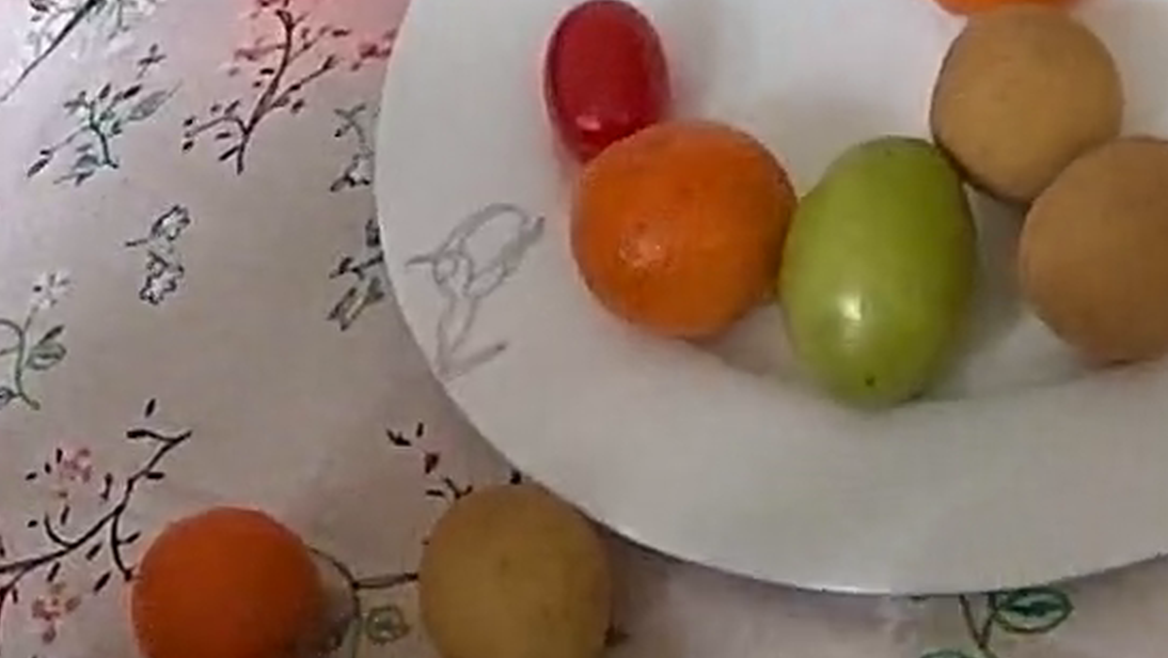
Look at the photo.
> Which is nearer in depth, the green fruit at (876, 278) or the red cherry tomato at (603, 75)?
Pretty sure it's the green fruit.
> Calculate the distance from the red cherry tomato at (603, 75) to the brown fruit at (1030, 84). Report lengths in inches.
I get 3 in.
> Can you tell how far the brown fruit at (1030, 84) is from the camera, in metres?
I'd estimate 0.20 m.
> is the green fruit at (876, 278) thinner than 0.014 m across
No
